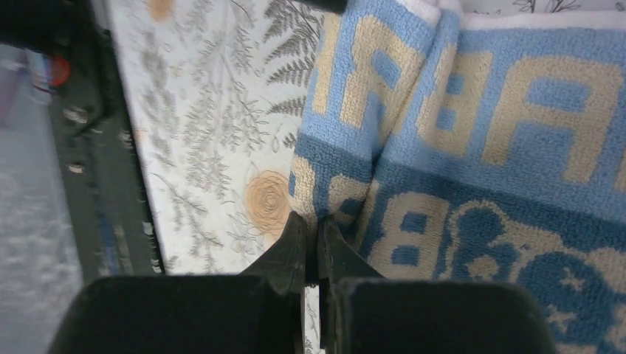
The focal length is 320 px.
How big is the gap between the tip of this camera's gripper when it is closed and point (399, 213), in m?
0.039

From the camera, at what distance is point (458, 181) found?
0.134m

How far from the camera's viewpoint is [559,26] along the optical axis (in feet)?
0.372

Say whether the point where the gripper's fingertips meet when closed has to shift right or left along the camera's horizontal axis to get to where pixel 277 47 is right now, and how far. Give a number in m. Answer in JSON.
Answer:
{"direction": "left", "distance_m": 0.022}

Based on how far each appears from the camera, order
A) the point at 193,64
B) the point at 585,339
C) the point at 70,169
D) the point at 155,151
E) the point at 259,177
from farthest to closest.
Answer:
the point at 70,169, the point at 155,151, the point at 193,64, the point at 259,177, the point at 585,339

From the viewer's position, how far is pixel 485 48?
126 millimetres

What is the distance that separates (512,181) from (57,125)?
37.9cm

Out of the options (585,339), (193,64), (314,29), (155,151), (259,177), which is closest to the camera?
(585,339)

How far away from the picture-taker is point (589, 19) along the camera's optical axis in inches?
4.34

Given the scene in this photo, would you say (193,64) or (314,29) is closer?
(314,29)

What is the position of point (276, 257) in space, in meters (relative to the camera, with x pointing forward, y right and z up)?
(0.092, -0.011, -0.022)

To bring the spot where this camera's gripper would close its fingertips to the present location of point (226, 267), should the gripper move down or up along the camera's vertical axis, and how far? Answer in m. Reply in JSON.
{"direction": "down", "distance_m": 0.042}

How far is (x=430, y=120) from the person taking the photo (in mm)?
129

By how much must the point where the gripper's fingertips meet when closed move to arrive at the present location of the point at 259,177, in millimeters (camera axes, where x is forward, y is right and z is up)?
(52, -35, 20)

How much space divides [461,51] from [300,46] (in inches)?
3.50

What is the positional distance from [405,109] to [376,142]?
1.8 centimetres

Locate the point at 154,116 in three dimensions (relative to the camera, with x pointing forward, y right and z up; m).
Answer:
(0.246, -0.125, 0.050)

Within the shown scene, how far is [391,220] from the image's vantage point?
0.138 m

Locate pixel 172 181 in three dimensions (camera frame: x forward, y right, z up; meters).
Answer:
(0.241, -0.108, 0.000)

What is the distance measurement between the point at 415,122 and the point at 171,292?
116mm

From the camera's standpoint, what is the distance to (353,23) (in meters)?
0.120

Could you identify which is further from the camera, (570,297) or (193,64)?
(193,64)

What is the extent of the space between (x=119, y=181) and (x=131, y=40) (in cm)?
11.6

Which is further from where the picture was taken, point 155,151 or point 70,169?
point 70,169

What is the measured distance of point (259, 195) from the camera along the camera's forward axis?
0.203 meters

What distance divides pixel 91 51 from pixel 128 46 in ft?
0.131

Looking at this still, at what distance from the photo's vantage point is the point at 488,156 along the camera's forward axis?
5.01 inches
